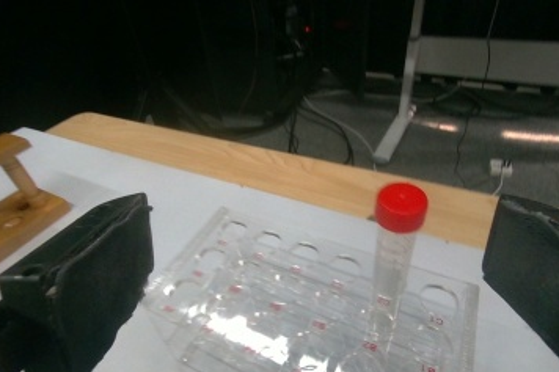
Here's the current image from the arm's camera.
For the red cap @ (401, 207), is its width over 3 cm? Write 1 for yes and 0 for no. 0
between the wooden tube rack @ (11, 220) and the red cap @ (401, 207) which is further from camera wooden tube rack
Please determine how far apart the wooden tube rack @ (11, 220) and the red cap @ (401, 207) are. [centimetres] 36.6
